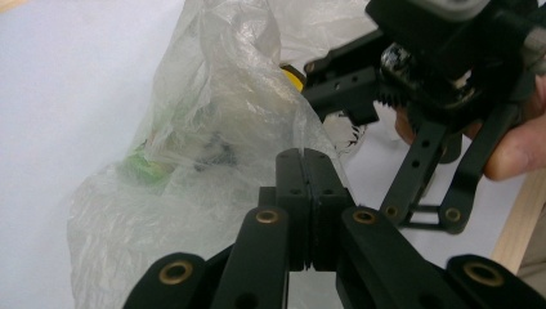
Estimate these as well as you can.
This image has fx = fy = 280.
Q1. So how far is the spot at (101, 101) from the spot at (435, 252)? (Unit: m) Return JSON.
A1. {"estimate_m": 0.320}

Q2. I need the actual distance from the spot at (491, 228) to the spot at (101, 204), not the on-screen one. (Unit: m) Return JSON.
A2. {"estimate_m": 0.327}

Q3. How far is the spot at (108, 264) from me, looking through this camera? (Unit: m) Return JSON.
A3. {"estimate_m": 0.195}

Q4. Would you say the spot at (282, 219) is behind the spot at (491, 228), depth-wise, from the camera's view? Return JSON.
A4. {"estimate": false}

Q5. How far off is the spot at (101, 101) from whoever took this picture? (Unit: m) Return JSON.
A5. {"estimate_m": 0.252}

